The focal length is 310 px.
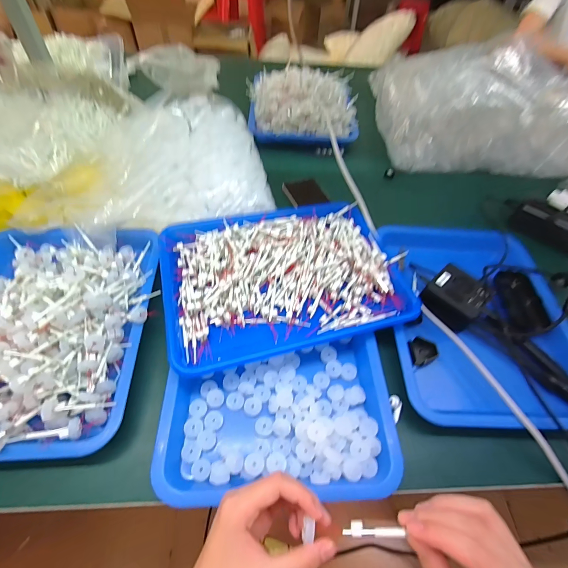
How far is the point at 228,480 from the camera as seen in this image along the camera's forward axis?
331 millimetres

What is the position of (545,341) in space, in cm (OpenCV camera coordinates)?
(38.9, 8.5, 46.6)

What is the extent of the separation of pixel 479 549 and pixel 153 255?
0.493m

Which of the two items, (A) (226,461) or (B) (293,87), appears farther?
(B) (293,87)

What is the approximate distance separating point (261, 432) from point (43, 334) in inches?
11.09

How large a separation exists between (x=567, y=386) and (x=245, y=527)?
1.398 feet

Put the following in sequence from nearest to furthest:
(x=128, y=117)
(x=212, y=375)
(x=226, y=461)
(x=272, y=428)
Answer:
1. (x=226, y=461)
2. (x=272, y=428)
3. (x=212, y=375)
4. (x=128, y=117)

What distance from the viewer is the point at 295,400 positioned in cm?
38.8

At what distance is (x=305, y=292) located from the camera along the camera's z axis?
0.438 metres

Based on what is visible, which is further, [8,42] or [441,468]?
[8,42]

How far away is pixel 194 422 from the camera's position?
36.8cm

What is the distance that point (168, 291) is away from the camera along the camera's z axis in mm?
422

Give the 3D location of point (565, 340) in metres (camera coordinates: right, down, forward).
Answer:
(0.401, 0.081, 0.447)

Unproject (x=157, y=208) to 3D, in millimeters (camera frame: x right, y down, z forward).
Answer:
(-216, -129, 536)

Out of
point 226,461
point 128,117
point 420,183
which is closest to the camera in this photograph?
point 226,461

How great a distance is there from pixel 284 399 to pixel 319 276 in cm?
17.3

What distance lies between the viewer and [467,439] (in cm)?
44.1

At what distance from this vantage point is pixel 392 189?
28.23 inches

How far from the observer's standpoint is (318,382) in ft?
1.337

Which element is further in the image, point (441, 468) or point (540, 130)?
point (540, 130)

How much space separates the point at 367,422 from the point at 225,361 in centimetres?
18.5

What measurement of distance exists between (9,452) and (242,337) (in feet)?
0.857

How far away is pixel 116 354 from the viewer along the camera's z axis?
1.287 ft
